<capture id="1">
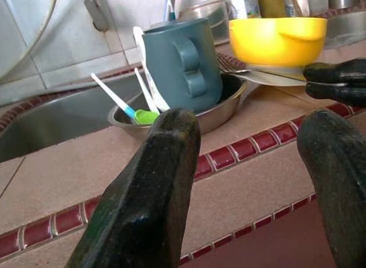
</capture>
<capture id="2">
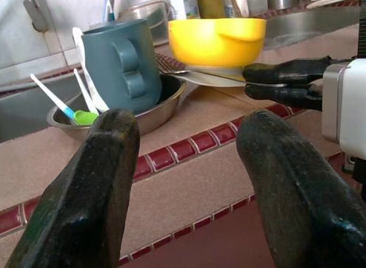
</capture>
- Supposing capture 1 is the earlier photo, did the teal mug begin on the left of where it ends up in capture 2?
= no
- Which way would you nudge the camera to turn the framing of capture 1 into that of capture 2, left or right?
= right
